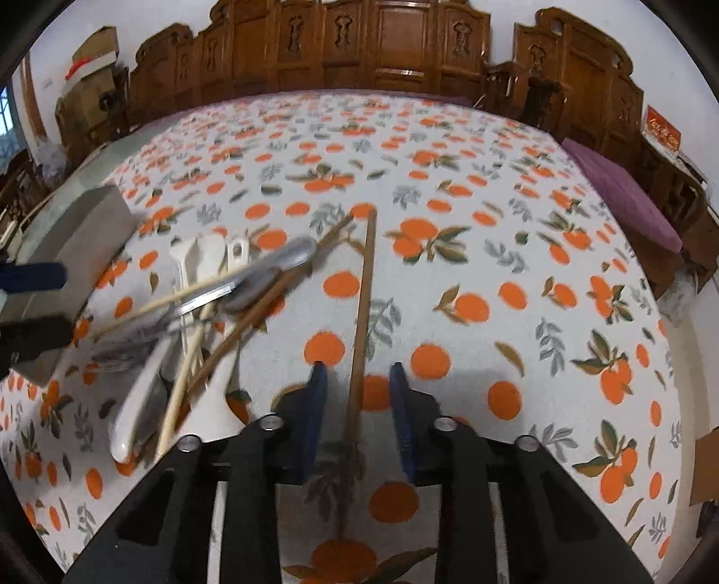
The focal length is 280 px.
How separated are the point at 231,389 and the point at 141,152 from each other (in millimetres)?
580

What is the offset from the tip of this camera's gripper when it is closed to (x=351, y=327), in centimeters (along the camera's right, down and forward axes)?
(-0.5, -2.3, 1.9)

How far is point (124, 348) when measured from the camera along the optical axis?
13.7 centimetres

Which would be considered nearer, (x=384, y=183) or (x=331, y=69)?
(x=384, y=183)

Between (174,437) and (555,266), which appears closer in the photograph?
(174,437)

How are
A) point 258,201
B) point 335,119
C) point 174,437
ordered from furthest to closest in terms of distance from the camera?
point 335,119, point 258,201, point 174,437

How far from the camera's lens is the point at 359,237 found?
0.616 feet

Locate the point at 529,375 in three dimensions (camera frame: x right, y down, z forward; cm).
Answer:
(9.5, 4.0, 12.8)

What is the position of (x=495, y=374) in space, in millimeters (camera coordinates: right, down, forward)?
(73, 38, 130)

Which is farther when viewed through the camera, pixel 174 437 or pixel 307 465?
pixel 174 437

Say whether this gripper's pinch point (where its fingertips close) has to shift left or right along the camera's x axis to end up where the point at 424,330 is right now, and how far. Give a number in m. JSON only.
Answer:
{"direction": "right", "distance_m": 0.035}

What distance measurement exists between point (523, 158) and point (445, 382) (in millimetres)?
337

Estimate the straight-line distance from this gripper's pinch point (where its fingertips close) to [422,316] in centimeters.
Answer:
5.0

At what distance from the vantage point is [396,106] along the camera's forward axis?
0.391 meters

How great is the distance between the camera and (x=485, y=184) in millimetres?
237

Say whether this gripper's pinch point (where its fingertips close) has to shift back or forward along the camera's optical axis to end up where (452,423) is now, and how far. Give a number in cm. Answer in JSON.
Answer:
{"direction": "back", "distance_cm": 5.1}

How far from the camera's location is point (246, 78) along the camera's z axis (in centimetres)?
91.3

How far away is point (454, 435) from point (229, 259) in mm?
159

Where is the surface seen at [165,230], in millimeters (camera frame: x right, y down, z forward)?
(-178, -68, 205)

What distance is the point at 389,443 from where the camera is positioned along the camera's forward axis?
4.45 inches

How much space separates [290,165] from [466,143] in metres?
0.227

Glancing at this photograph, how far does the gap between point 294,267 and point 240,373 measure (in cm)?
6.9

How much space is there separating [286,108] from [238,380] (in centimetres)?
47.9

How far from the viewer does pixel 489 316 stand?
15.0cm

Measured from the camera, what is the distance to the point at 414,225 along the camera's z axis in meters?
0.195

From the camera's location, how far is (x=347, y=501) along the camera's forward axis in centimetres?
9.8

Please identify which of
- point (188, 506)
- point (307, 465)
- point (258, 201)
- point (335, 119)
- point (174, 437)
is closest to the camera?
point (188, 506)
